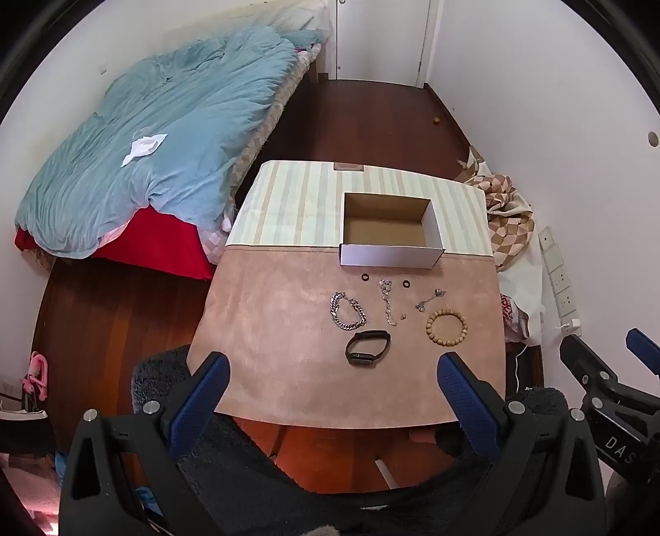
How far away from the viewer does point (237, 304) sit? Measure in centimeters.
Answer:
42.6 cm
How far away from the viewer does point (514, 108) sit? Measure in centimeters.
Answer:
74.7 cm
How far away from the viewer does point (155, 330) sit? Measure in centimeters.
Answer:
82.7 cm
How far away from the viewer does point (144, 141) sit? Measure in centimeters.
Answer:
41.9 cm
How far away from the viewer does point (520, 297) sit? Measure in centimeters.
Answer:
68.2 cm
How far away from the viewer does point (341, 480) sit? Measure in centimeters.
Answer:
61.7 cm
